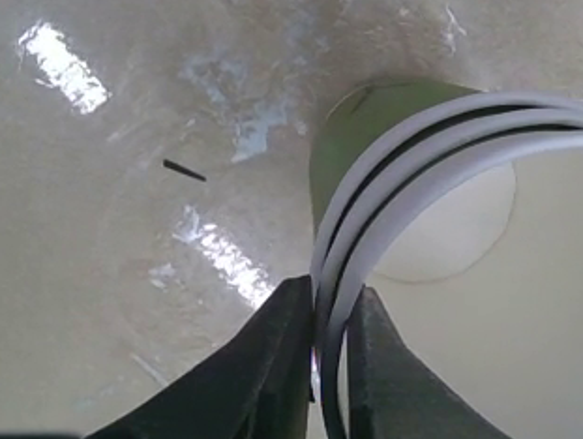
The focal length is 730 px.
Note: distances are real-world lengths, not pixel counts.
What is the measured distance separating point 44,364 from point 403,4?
19.8cm

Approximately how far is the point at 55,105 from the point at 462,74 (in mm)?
148

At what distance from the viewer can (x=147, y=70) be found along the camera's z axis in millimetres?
265

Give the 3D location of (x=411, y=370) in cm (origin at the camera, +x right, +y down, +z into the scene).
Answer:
(1.6, 2.0, 9.6)

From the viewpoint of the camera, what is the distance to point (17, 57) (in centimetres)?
26.3

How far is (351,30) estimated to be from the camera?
10.24 inches

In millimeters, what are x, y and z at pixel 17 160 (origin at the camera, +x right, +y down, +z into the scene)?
(-99, -22, 276)

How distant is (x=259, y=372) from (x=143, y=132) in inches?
7.44

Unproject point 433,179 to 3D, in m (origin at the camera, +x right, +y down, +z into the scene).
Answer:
(0.025, -0.007, 0.124)

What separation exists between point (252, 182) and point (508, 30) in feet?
0.365

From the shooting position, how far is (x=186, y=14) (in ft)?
0.847

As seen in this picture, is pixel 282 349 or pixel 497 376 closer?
pixel 282 349

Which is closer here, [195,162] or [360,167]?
[360,167]

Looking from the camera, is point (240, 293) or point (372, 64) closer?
point (372, 64)

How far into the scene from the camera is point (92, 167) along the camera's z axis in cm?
27.7

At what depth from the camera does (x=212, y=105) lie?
0.269 m

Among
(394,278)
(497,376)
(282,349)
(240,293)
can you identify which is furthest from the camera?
(240,293)

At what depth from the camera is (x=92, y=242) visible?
11.28 inches

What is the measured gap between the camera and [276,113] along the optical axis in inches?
10.63

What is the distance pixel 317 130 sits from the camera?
0.272 metres

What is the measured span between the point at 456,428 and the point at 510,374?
0.378ft

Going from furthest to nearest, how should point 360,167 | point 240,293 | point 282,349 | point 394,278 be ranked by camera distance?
point 240,293 → point 394,278 → point 360,167 → point 282,349

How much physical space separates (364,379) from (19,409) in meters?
0.253
